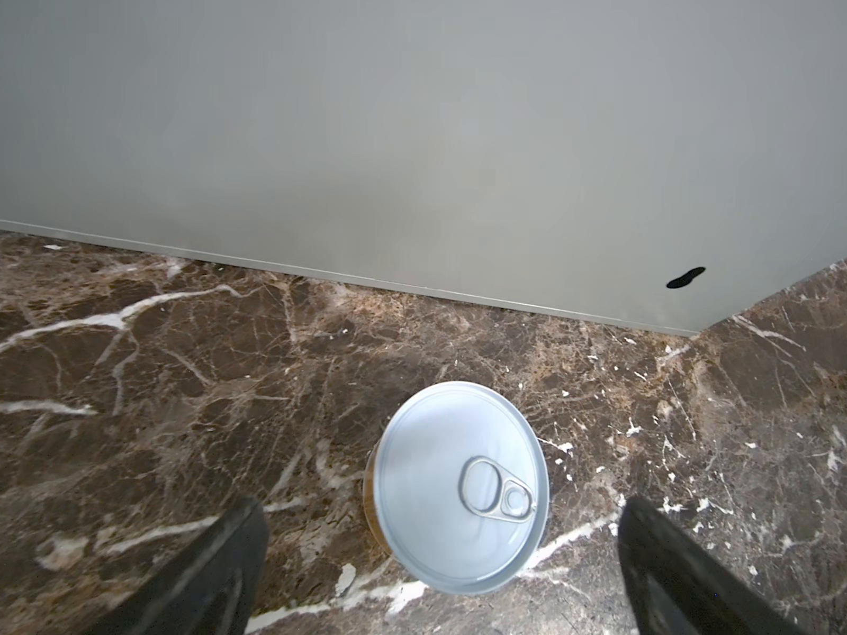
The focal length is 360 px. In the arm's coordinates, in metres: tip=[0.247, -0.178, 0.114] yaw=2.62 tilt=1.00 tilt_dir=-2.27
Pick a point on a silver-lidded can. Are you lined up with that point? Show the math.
Silver-lidded can: at (457, 488)
Spot straight below the gripper: (403, 525)
Error right in the picture ≈ 0.022 m
Error up in the picture ≈ 0.012 m
Picture right, in the arm's axes = (cos(yaw), sin(yaw)) = (cos(2.62), sin(2.62)) = (-0.867, 0.498)
Picture up, in the arm's axes = (-sin(yaw), cos(yaw)) = (-0.498, -0.867)
Move = error right × picture right + error up × picture up = 0.022 × (-0.867, 0.498) + 0.012 × (-0.498, -0.867) = (-0.025, 0.001) m
Goal = tip + move = (0.247, -0.178) + (-0.025, 0.001) = (0.222, -0.177) m
Distance to move = √((-0.025)² + 0.001²) = 0.025 m
Lined up (within 0.02 m)? 0.025 ≥ 0.02, so no
